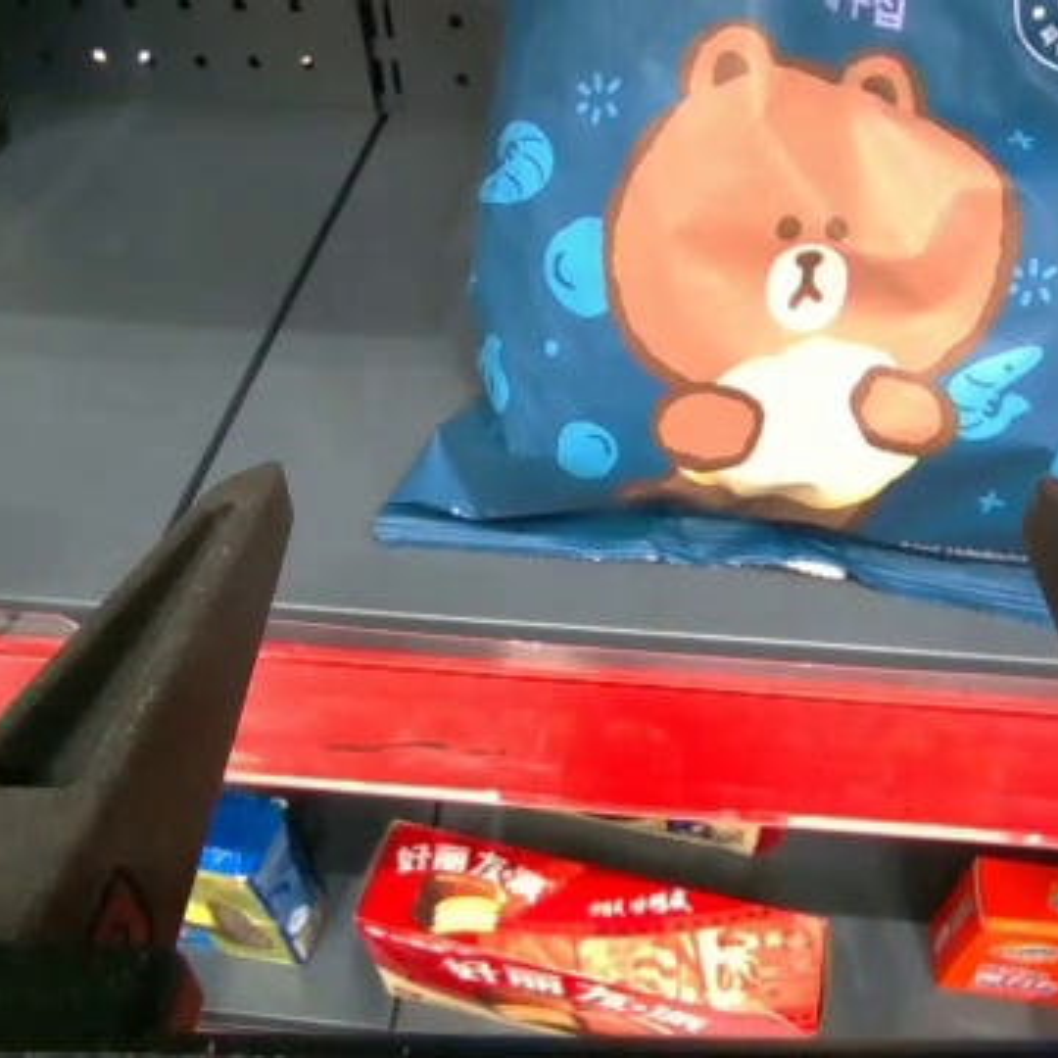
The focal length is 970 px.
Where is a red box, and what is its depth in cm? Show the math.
Location: (556, 944)
Opposite edges: (364, 900), (819, 1006)
Size in the image = sqrt((819 - 364)^2 + (1006 - 900)^2) = 467 px
Real size: about 21.7 cm
Distance from the camera = focal length * real size / size in the image = 970 * 21.7 / 467 = 45.1 cm
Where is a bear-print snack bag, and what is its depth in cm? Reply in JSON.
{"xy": [830, 218], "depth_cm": 17.2}
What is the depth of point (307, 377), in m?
0.282
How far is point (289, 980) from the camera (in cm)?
54.4
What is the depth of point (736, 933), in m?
0.442
